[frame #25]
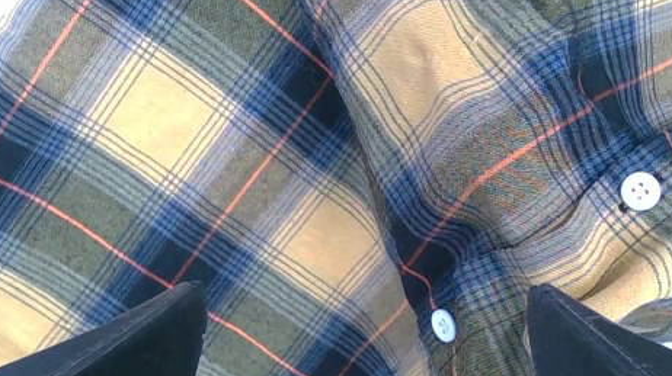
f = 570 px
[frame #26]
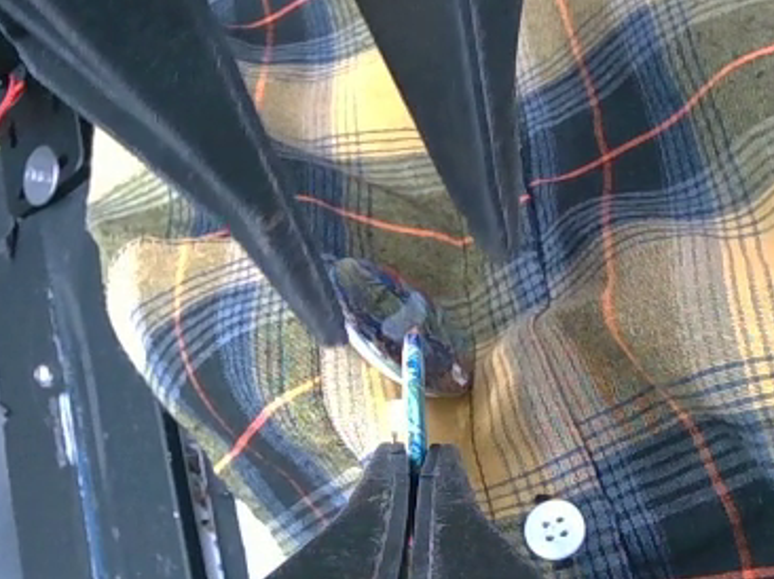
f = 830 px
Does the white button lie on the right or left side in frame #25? Right.
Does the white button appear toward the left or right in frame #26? Right.
